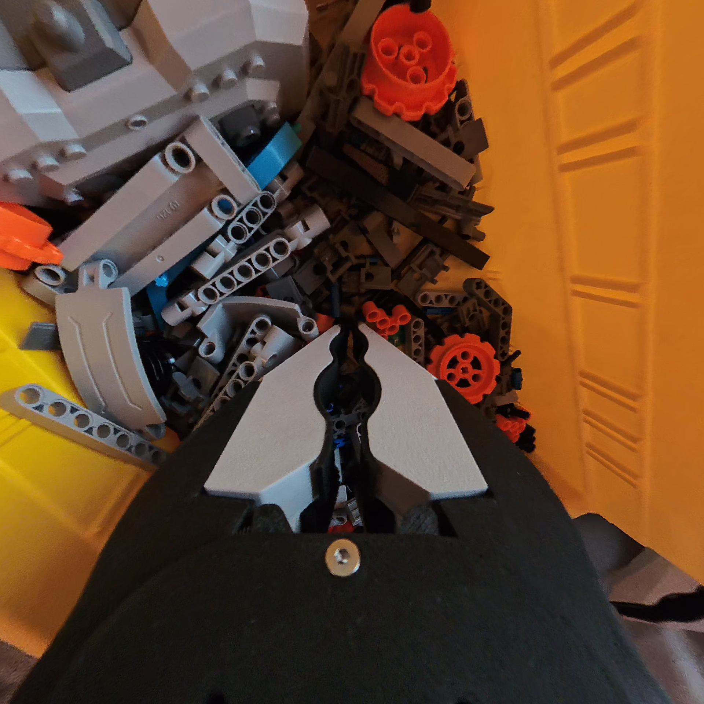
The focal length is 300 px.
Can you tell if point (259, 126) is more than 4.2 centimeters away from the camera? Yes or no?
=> yes
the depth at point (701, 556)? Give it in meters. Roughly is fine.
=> 0.12 meters
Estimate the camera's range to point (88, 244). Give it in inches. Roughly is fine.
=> 4 inches
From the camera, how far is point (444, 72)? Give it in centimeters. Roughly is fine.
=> 11 centimeters
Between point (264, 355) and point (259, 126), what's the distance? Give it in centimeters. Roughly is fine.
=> 8 centimeters
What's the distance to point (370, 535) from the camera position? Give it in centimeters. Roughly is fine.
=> 5 centimeters
